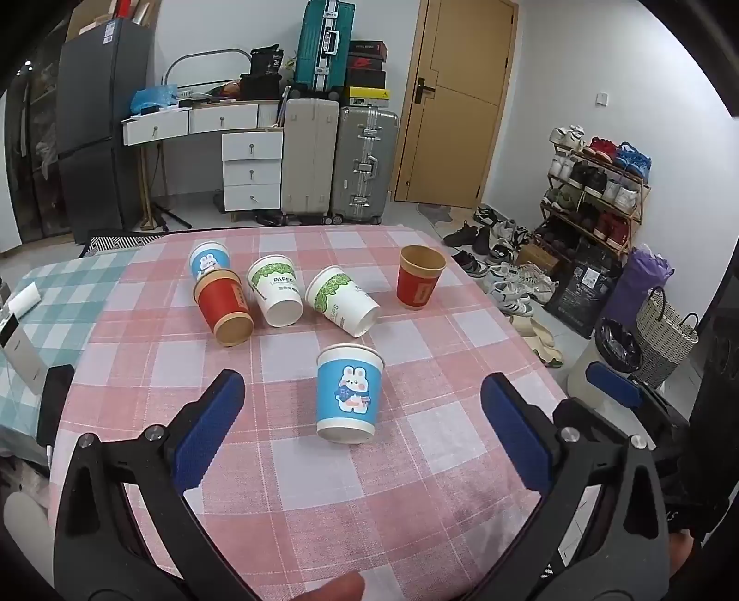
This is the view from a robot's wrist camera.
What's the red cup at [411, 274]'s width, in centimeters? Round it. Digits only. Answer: 6
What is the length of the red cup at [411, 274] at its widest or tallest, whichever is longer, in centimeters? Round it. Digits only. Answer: 10
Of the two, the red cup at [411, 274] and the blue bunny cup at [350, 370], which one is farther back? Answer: red cup
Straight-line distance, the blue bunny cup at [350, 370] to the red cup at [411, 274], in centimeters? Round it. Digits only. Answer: 20
